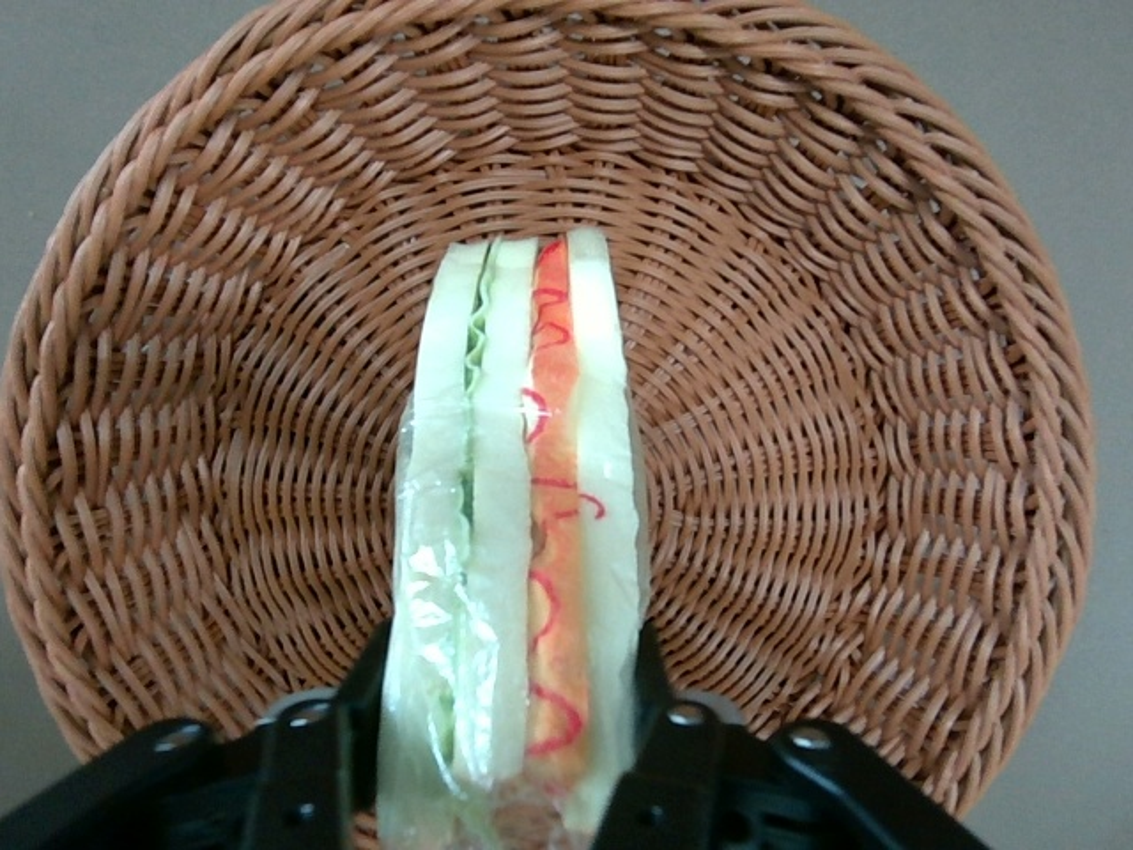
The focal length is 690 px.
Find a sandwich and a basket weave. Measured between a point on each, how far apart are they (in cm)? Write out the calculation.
Sandwich: at (516, 530), depth ≈ 13.9 cm
Basket weave: at (850, 406), depth ≈ 22.4 cm
Offset in the image plane ≈ 10.6 cm
Depth offset = 22.4 - 13.9 = 8.5 cm
Straight-line distance = √(offset in the image plane² + depth offset²) = √(10.6² + 8.5²) = 13.6 cm
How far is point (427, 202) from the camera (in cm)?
21.0
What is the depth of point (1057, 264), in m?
0.230
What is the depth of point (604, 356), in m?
0.160
